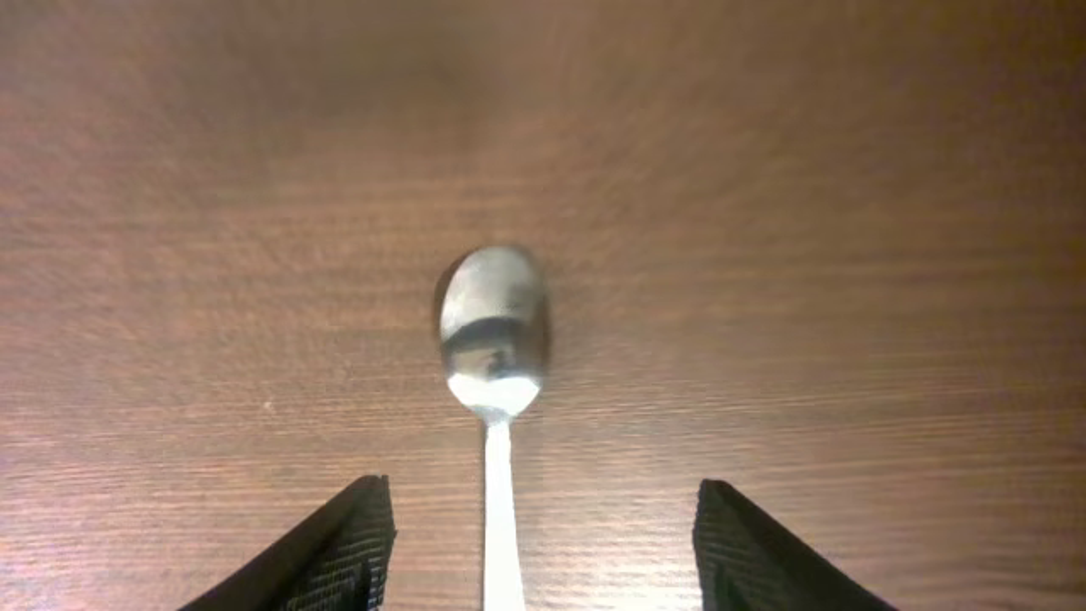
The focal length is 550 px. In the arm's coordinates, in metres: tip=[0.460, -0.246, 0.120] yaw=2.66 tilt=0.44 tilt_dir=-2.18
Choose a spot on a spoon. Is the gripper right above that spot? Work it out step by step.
Spoon: at (492, 328)
Where the gripper would land: (521, 399)
Error right in the image ~ -0.010 m
Error up in the image ~ 0.026 m
Image right, in the arm's axes = (cos(yaw), sin(yaw)) = (cos(2.66), sin(2.66)) = (-0.886, 0.463)
Image up, in the arm's axes = (-sin(yaw), cos(yaw)) = (-0.463, -0.886)
Move = error right * image right + error up * image up = -0.010 * (-0.886, 0.463) + 0.026 * (-0.463, -0.886) = (-0.003, -0.028) m
Target = tip + move = (0.460, -0.246) + (-0.003, -0.028) = (0.457, -0.274) m
Length of the move = sqrt((-0.003)**2 + (-0.028)**2) = 0.028 m
Lined up (within 0.02 m)? 0.028 >= 0.02, so no
